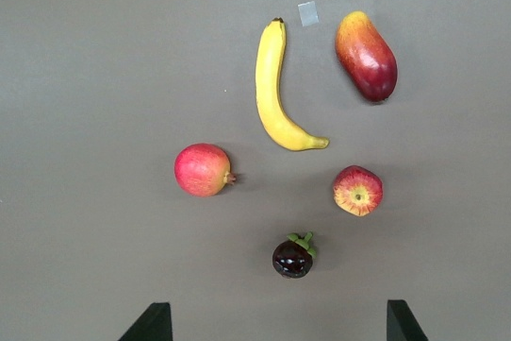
Input: How far the fingers are from the small red fruit located at (202, 166)? Give it in inches.
Output: 14.9 in.
Input: How far the fingers are from the banana located at (281, 128)? Give it in inches.
Output: 15.3 in.
Input: How far the fingers are from the apple located at (356, 186)? Give it in inches.
Output: 13.9 in.
